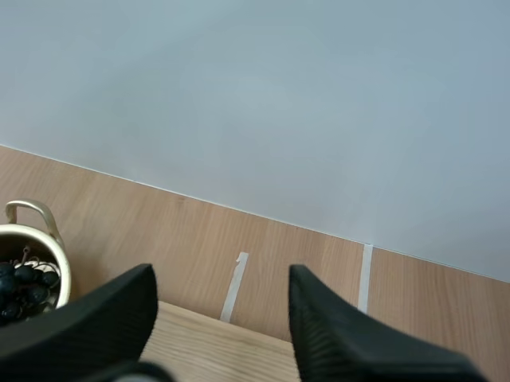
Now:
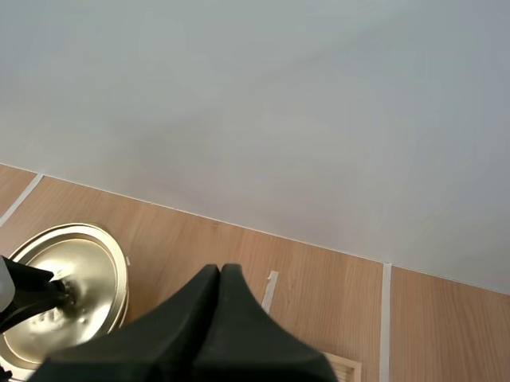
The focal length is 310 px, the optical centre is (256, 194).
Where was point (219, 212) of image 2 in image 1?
[183, 186]
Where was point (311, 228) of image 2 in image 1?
[285, 205]
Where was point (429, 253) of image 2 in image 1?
[415, 235]
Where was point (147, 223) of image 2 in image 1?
[103, 197]
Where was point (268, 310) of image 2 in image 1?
[235, 296]
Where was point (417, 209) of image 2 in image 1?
[404, 189]
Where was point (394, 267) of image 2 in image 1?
[375, 249]
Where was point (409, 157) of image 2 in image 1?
[399, 129]
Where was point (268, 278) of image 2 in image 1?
[237, 260]
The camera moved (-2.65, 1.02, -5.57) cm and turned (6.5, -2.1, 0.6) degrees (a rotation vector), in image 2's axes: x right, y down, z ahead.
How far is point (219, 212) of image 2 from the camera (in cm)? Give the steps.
In image 1: (183, 186)
Lens distortion: small
Corrected for the turn = (183, 186) rotated by (-6.5, 2.1, -0.6) degrees = (195, 222)
Parallax in x = 195 - 219 = -24 px
Pixels from centre = 195 - 256 = -61 px
Depth = (focal length × move right - pixels from centre × move ahead) / parallax = (310 × (-2.65) - (-61) × (-5.57)) / (-24) = (-821.5 - 339.77) / (-24) = -1161.27 / (-24) = 48.4 cm
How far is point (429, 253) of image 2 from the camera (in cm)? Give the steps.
In image 1: (415, 235)
Lens distortion: small
Corrected for the turn = (415, 235) rotated by (-6.5, 2.1, -0.6) degrees = (434, 271)
Parallax in y = 271 - 253 = 18 px
Pixels from centre = 271 - 194 = 77 px
Depth = (focal length × move down - pixels from centre × move ahead) / parallax = (310 × 1.02 - 77 × (-5.57)) / 18 = (316.2 - (-428.89)) / 18 = 745.09 / 18 = 41.4 cm
